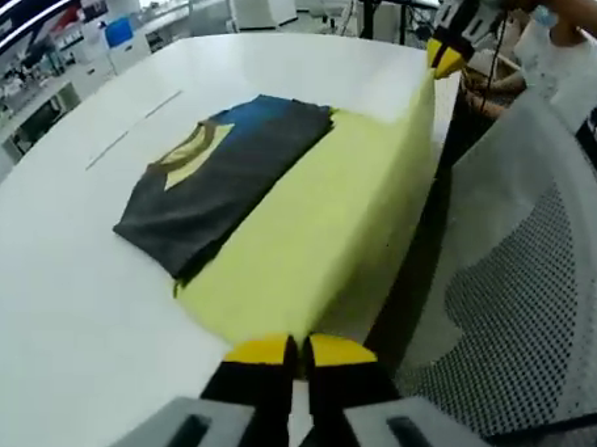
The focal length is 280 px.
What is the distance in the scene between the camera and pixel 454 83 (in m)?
0.459

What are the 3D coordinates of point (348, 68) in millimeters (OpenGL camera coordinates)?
(109, 334, -525)

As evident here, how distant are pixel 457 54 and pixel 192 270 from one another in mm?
387

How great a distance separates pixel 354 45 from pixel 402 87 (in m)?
0.286

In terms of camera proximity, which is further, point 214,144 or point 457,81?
point 457,81

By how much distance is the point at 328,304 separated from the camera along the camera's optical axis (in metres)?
0.135

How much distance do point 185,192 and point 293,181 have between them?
14.2cm

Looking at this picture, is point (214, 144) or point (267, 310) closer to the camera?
point (267, 310)

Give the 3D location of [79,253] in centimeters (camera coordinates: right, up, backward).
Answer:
(-31.8, -4.5, -30.8)

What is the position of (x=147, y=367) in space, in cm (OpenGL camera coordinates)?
(-14.5, -14.1, -21.2)

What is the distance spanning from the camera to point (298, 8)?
3.979 m

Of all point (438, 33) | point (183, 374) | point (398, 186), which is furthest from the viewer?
point (438, 33)

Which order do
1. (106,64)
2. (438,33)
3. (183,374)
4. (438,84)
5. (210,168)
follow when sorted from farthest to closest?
(106,64) → (438,84) → (210,168) → (438,33) → (183,374)

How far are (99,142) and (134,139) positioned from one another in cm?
13.9

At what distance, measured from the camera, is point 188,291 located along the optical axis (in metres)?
0.259

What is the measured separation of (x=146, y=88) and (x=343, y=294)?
32.02 inches

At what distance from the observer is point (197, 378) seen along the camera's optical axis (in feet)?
0.675

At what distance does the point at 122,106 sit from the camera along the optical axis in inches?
23.69

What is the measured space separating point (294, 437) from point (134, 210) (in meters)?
0.330

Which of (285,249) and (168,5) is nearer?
(285,249)

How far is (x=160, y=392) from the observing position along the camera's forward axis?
0.197 meters

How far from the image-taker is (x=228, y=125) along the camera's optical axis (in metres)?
0.426

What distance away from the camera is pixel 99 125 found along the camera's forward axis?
1.857 feet
